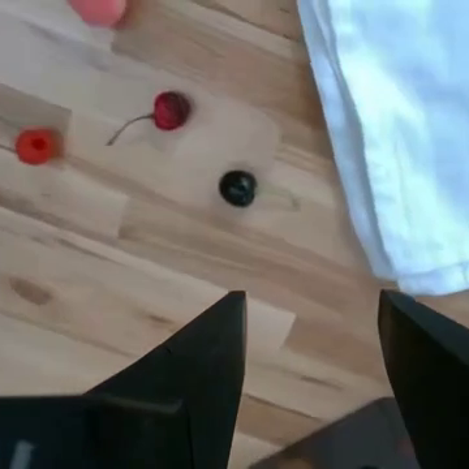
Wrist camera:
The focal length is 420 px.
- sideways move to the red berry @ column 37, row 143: 0.17 metres to the left
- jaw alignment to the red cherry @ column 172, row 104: 0.08 metres to the left / 0.04 metres up
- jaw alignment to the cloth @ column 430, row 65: 0.07 metres to the right / 0.06 metres up
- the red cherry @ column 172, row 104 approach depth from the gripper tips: 0.17 metres
